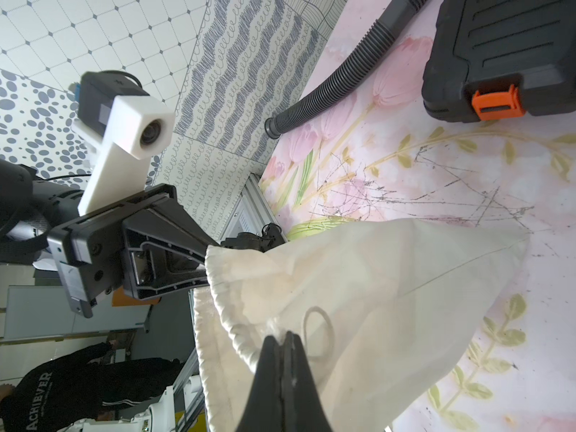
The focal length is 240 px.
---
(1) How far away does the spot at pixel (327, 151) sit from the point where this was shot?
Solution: around 512 millimeters
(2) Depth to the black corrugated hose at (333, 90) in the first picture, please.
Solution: around 472 millimeters
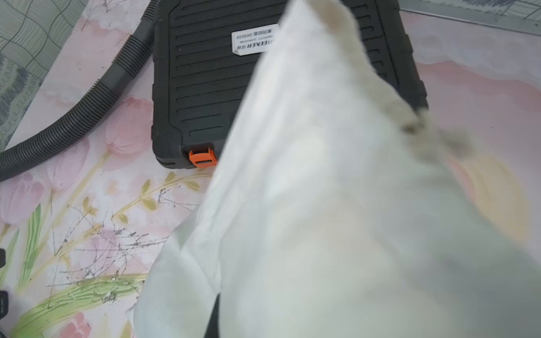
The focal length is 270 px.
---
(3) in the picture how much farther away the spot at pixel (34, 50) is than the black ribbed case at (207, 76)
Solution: around 128 millimeters
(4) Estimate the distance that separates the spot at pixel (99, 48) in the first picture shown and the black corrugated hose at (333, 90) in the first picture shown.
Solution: around 460 millimeters
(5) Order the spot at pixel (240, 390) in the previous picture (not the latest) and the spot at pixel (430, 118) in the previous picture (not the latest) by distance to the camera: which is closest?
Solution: the spot at pixel (240, 390) in the previous picture (not the latest)
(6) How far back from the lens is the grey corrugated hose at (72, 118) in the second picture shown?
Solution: around 420 millimeters
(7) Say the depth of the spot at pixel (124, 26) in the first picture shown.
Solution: around 444 millimeters
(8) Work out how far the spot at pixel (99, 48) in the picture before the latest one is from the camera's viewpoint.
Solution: around 446 millimeters
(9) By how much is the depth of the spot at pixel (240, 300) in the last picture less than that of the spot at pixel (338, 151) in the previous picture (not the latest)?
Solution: 406 millimeters
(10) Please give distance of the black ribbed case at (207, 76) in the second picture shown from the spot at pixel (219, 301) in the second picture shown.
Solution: around 349 millimeters
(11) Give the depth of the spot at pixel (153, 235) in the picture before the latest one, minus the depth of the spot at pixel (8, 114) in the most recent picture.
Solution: -336 millimeters
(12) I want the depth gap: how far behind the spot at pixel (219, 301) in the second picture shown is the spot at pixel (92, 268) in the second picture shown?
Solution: around 324 millimeters
